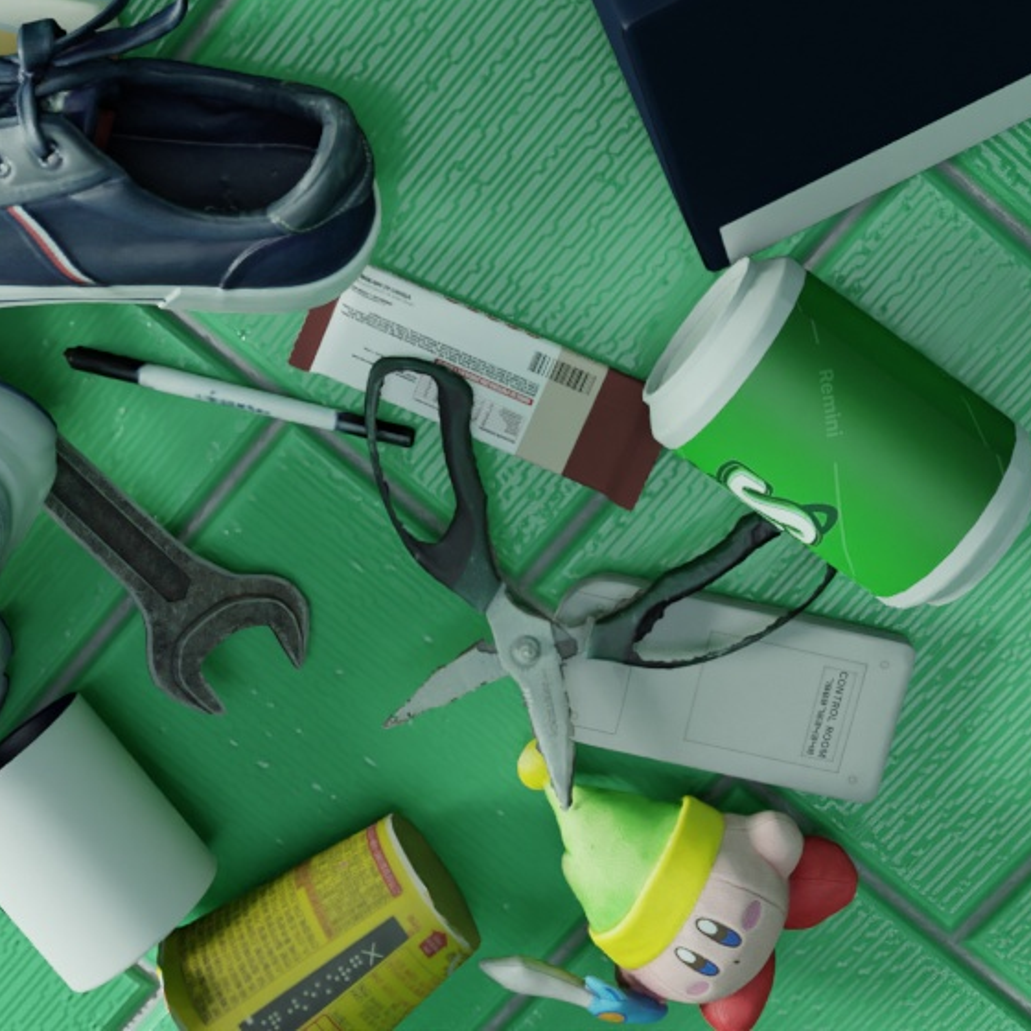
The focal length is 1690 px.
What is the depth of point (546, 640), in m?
0.685
